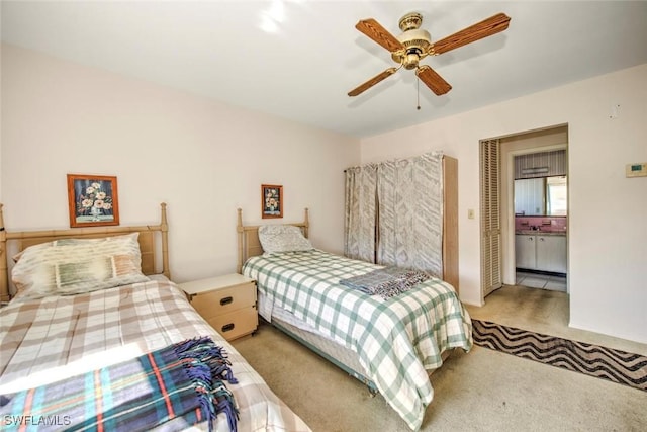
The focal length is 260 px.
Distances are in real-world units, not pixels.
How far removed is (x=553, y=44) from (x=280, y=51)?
6.83 feet

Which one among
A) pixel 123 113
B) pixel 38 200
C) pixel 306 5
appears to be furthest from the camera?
pixel 123 113

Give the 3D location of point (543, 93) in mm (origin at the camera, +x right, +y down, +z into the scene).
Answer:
(2348, -1306, 2777)

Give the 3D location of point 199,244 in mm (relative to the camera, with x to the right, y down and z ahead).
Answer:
(-1346, 308, 2826)

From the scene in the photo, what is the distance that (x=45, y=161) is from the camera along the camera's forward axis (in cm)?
204

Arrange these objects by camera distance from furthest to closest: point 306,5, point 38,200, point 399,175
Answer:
point 399,175, point 38,200, point 306,5

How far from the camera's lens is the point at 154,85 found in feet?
8.29

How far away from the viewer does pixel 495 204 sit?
3.87 m

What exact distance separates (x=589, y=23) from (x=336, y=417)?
10.1 feet

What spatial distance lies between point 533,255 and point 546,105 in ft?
10.7

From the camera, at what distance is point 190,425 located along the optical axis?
742mm

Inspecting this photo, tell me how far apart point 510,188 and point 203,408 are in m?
4.89

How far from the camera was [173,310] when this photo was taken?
5.04 feet

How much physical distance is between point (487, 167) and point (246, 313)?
11.8ft

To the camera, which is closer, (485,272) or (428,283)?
(428,283)

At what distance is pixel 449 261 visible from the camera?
10.7ft

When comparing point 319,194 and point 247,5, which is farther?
point 319,194

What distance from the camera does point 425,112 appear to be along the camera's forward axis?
3.35 metres

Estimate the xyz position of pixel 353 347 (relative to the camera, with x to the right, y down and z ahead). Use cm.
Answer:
(20, 87, 172)

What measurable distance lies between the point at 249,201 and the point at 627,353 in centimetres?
387

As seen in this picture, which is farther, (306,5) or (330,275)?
(330,275)

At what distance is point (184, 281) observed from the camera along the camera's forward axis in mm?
2713

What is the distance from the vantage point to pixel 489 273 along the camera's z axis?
371 cm
